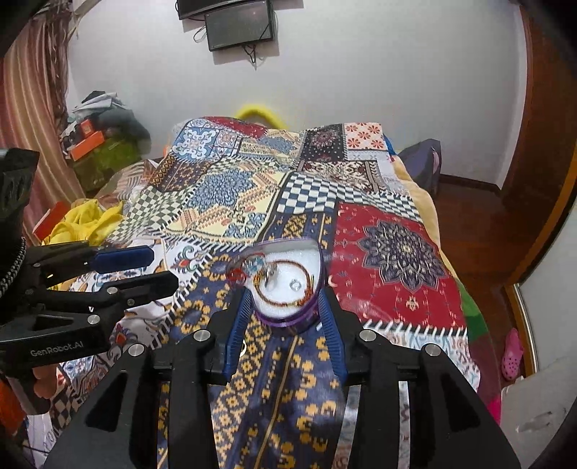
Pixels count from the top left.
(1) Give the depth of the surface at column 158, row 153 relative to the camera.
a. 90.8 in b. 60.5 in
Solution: b
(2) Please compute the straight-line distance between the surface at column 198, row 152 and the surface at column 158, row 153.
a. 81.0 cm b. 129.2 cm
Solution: b
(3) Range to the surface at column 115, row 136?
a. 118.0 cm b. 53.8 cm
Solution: a
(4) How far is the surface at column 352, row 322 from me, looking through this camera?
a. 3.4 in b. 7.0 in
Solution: a
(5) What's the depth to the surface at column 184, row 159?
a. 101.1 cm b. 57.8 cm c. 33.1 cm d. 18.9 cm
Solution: b
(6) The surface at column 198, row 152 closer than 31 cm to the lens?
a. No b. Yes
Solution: a
